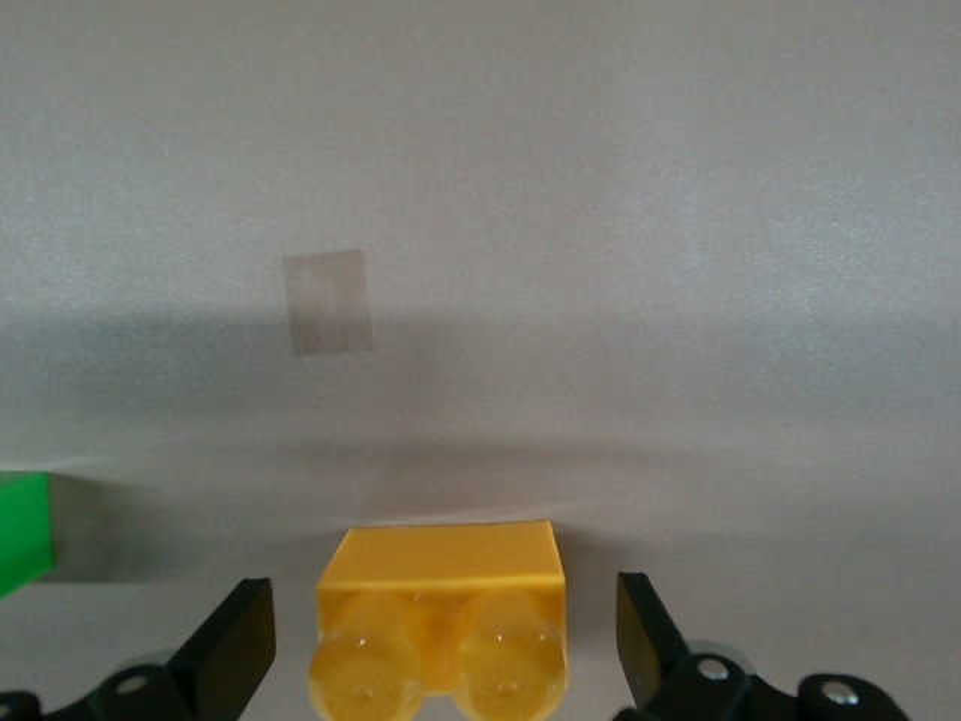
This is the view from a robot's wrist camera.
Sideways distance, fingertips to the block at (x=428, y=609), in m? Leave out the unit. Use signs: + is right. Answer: -0.004
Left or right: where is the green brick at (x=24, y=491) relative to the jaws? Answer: left
